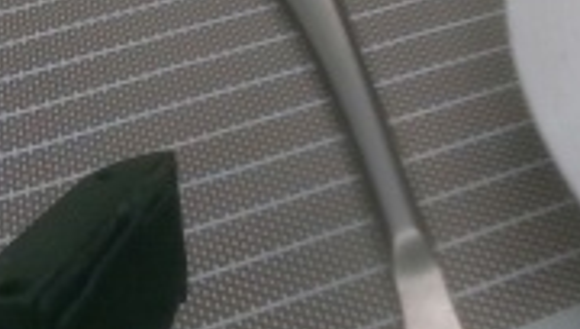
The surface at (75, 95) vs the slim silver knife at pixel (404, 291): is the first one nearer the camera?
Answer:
no
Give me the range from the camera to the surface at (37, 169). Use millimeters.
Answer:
193 millimeters
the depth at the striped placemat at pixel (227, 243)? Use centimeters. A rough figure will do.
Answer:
18 centimeters
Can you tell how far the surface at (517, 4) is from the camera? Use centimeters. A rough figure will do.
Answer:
16 centimeters
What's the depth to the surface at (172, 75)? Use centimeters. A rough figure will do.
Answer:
20 centimeters
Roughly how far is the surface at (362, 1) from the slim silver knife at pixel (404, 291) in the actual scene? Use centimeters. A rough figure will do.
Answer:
9 centimeters
